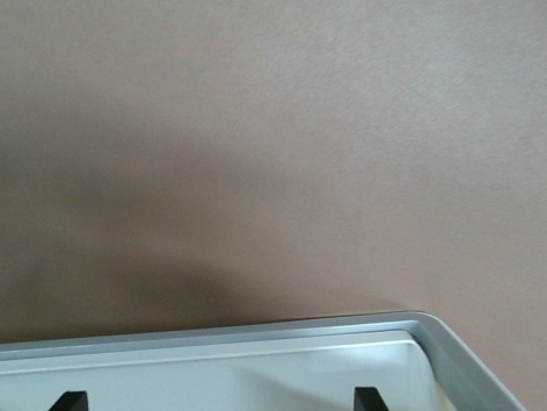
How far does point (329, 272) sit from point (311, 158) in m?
0.061

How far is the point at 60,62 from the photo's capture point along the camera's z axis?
21.3 cm

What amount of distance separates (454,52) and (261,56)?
91 millimetres

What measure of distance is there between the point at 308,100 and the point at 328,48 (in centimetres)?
2.5

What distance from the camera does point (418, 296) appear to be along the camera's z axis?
9.62 inches

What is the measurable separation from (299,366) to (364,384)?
35mm

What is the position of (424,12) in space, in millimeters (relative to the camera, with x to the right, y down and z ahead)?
(69, -88, 213)

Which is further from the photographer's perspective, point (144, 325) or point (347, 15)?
point (144, 325)

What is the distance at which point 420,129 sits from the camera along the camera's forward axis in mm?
225

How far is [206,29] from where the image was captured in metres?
0.212

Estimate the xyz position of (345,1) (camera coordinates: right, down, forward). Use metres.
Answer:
(0.033, -0.093, 0.211)

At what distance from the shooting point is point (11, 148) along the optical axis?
22.1 centimetres

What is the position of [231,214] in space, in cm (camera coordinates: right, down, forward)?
(-2.2, 0.5, 23.2)

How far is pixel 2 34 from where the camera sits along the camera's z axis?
20.9 cm

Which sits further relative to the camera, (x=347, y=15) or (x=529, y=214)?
(x=529, y=214)

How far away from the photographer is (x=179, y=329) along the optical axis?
0.246 metres

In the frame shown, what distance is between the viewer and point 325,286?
24.2 centimetres

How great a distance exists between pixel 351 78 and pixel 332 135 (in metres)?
0.028

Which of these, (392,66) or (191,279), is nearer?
(392,66)

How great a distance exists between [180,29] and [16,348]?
185 mm

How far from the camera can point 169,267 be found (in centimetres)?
23.7
